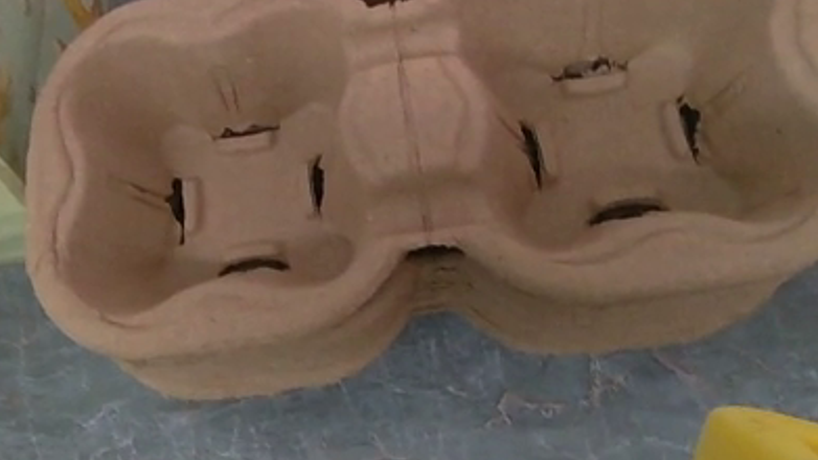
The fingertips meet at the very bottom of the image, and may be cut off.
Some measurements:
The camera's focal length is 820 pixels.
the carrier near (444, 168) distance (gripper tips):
5 inches
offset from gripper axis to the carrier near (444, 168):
right by 1 inch / down by 1 inch
